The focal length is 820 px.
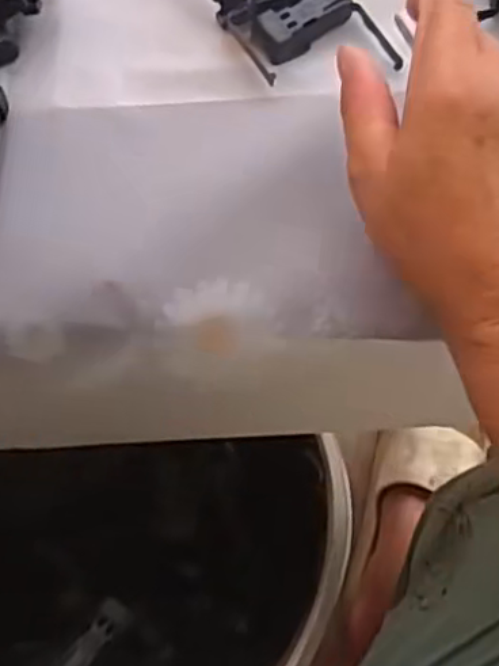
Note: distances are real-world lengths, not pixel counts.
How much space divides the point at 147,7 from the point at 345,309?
0.17 meters

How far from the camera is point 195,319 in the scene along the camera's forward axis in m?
0.34

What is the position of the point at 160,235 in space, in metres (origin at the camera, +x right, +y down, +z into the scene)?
(-0.035, -0.040, 0.336)

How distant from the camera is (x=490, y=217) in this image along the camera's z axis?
25.9cm

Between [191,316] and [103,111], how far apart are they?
97 millimetres

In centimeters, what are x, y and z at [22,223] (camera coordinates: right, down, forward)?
(-9.0, -4.6, 34.4)

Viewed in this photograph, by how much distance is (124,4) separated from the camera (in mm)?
366

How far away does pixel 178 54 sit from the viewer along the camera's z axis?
35.8 cm

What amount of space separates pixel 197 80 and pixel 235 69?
17 millimetres

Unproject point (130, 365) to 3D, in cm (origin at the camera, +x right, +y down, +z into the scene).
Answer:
(-4.6, 1.1, 34.4)

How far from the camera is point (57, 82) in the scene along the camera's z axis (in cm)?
35.7

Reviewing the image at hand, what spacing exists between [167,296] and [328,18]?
0.14 m

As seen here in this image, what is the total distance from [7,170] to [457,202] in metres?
0.19

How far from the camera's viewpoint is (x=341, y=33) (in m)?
0.35

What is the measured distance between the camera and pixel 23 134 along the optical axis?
13.86 inches

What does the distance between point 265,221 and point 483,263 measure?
105 millimetres

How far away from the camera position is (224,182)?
339 mm

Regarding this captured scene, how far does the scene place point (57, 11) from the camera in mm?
365
